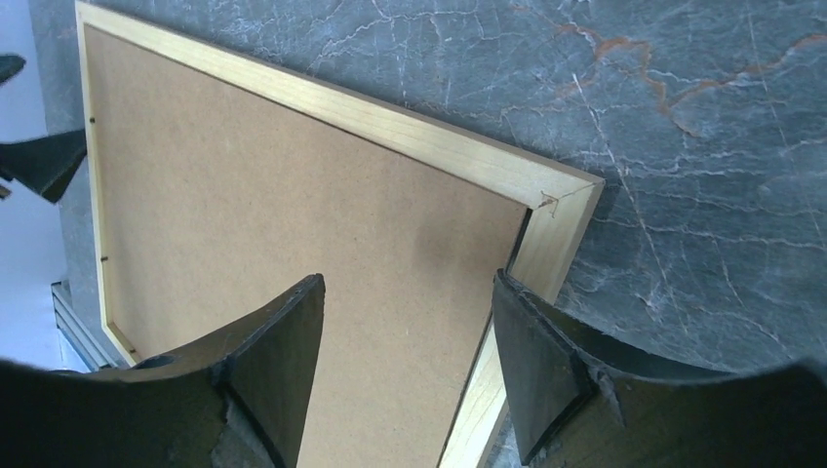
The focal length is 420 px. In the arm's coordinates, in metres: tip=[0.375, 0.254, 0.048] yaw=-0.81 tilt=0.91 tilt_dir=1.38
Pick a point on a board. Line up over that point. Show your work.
Board: at (274, 179)
Spot straight below the gripper: (452, 265)
Gap right in the image ~ -0.115 m
Gap up in the image ~ 0.032 m
Image right, in the arm's axes = (cos(yaw), sin(yaw)) = (cos(-0.81), sin(-0.81)) = (0.689, -0.724)
Image up, in the arm's axes = (-sin(yaw), cos(yaw)) = (0.724, 0.689)
Move = gap right * image right + gap up * image up = -0.115 * (0.689, -0.724) + 0.032 * (0.724, 0.689) = (-0.056, 0.105) m
Target = tip + move = (0.375, 0.254) + (-0.056, 0.105) = (0.319, 0.359) m
Length of the move = sqrt((-0.056)**2 + 0.105**2) = 0.119 m
Lined up before the move (within 0.02 m)? 0.119 >= 0.02, so no
